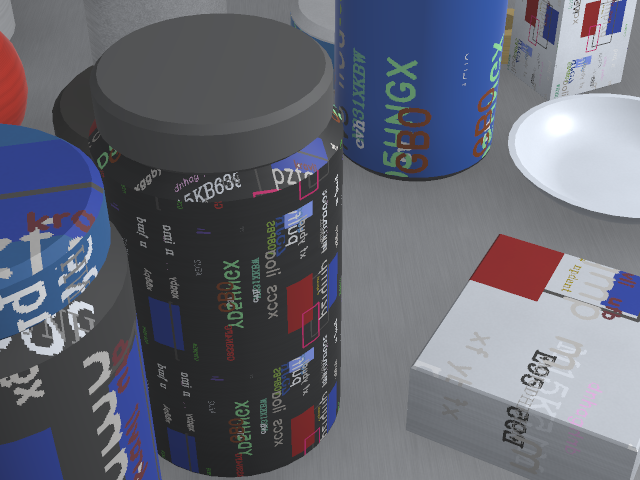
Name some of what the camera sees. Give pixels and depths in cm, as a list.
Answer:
- jar (228, 232): 26.7 cm

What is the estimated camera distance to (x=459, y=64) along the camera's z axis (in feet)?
1.403

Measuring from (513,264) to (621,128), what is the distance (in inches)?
5.86

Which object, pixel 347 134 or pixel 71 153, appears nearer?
pixel 71 153

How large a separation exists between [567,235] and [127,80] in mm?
229

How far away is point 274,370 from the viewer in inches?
11.92

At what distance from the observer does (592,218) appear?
1.455ft

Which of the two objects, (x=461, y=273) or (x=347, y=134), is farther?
(x=347, y=134)

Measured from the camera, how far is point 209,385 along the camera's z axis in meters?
0.302

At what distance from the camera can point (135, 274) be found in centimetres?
28.6

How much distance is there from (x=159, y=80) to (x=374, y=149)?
199mm

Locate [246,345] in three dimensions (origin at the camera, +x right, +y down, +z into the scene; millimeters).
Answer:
(-21, 30, 293)

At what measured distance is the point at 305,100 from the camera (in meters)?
0.262

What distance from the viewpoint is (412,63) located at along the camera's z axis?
42.5cm

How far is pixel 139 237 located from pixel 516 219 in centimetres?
21.4

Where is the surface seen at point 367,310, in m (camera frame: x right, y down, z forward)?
(0.018, 0.027, 0.398)

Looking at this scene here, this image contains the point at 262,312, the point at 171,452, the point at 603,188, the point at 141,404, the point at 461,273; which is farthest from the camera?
the point at 603,188

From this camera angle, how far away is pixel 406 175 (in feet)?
1.506
